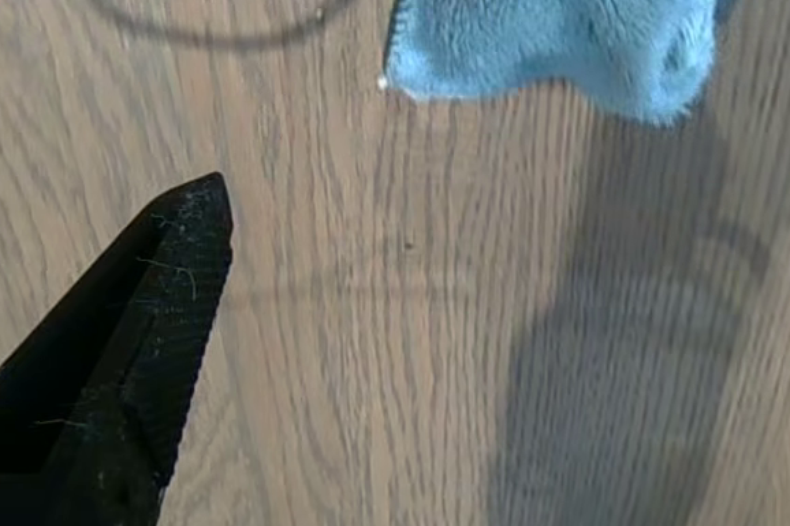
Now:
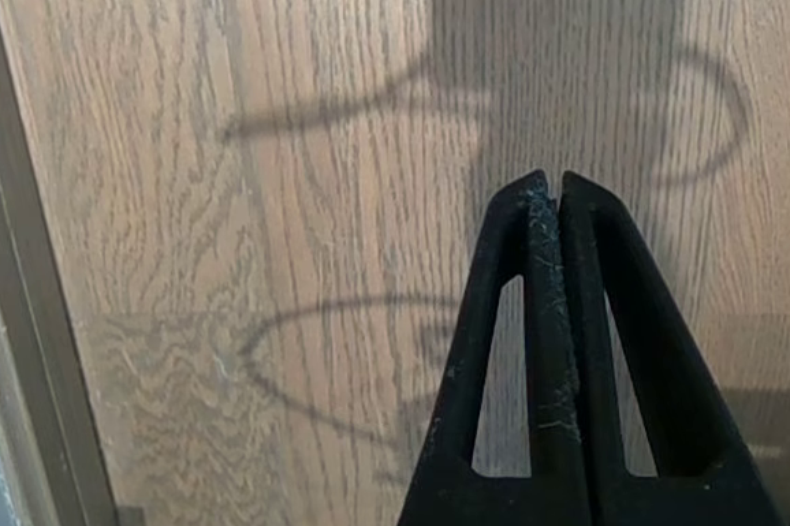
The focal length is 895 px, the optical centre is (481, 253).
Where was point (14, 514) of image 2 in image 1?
out of view
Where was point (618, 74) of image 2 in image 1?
[675, 383]
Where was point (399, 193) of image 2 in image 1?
[415, 470]
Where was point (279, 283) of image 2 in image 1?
out of view
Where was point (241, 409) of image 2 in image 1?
out of view
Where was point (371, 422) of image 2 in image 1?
out of view
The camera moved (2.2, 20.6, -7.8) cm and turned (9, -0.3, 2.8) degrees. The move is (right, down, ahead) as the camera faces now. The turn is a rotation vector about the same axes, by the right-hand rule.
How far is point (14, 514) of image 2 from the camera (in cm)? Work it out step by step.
Same point in image 1: out of view, so can't triangulate
Estimated depth ≈ 49.4 cm
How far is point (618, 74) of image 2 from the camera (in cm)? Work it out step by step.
Same point in image 1: (675, 383)
Lens distortion: small
Without the rotation = (675, 383) rotated by (-9, 0.3, -2.8) degrees = (697, 521)
Shift in y = 521 - 74 = 447 px
Pixels from centre = 521 - 253 = 268 px
Depth = (focal length · move down - pixels from centre · move ahead) / shift = (895 · 20.6 - 268 · (-7.8)) / 447 = (18437 - (-2090.4)) / 447 = 20527.4 / 447 = 45.9 cm
